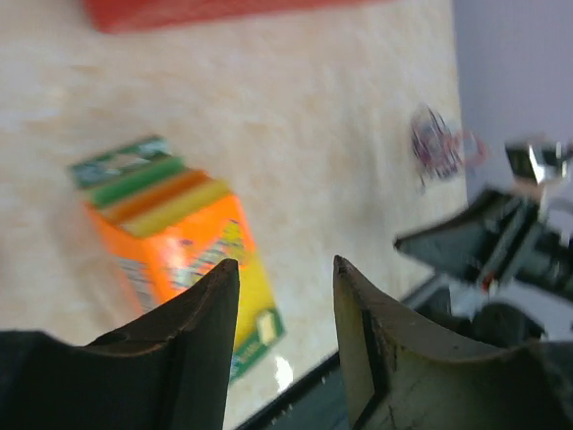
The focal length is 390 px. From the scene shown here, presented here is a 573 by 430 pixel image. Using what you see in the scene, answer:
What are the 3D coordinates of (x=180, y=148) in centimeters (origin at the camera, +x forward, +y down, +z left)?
(29.4, -5.1, 8.2)

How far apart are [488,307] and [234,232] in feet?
1.364

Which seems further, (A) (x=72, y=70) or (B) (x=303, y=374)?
(B) (x=303, y=374)

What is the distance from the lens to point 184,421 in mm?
77

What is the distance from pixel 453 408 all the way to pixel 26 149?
0.253 m

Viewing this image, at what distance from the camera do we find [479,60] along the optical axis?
0.724 m

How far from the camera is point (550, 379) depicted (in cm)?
3.3

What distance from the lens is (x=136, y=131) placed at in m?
0.269

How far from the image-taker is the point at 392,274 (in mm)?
531

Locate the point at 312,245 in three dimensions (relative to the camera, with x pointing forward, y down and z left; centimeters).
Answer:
(40.8, 3.3, -2.7)

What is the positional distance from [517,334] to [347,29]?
0.424m

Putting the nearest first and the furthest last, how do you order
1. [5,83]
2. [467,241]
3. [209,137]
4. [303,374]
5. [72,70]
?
[5,83] → [72,70] → [209,137] → [467,241] → [303,374]

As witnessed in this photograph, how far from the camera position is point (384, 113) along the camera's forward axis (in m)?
0.512

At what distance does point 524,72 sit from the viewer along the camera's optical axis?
680 mm

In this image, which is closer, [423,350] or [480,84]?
[423,350]

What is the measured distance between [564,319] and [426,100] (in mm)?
492

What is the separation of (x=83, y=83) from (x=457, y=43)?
66.7 cm

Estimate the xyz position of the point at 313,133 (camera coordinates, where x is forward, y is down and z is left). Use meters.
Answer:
(0.407, -0.086, -0.028)

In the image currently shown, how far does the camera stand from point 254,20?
13.65 inches

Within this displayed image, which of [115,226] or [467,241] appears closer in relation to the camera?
[115,226]

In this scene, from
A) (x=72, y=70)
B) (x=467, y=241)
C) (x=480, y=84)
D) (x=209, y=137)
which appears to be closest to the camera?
(x=72, y=70)

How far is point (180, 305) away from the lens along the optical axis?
9.6 cm

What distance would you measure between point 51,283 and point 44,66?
0.132 m
